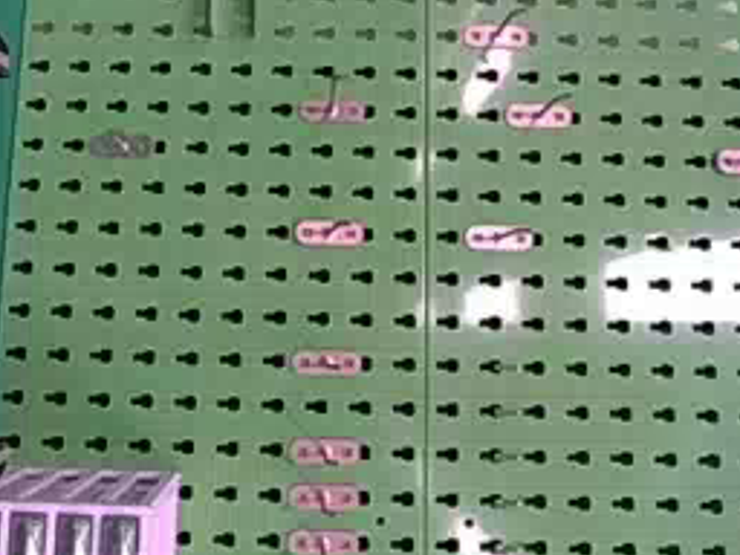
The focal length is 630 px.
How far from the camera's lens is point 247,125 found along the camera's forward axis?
2.389 feet

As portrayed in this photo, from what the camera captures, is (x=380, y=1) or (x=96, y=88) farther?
(x=380, y=1)

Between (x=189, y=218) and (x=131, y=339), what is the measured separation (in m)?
0.15

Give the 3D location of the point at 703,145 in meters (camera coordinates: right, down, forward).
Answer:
(0.395, -0.159, 0.801)

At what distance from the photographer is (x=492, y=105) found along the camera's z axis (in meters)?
0.77

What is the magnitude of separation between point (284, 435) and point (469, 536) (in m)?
0.23

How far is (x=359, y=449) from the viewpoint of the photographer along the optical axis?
73.5 cm

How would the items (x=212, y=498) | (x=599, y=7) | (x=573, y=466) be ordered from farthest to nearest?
(x=599, y=7), (x=573, y=466), (x=212, y=498)

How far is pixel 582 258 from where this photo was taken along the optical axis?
30.25 inches

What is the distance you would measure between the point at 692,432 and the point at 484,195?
0.36m

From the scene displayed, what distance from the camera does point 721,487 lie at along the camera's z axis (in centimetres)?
76.8

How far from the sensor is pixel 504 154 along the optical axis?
0.77 meters

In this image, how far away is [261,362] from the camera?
0.71m

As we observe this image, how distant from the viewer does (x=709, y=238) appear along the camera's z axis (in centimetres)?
79.2

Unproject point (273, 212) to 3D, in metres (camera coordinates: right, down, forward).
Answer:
(-0.115, -0.077, 0.724)

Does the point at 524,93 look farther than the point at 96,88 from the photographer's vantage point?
Yes

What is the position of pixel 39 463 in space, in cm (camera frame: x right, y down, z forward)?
(-37.3, 21.1, 66.4)

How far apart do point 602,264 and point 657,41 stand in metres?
0.29

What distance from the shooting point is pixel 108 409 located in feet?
2.23

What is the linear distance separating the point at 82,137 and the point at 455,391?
20.84 inches

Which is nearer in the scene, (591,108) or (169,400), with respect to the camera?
(169,400)

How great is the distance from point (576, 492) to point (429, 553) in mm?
179

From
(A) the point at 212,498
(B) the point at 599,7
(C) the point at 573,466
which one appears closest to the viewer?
(A) the point at 212,498
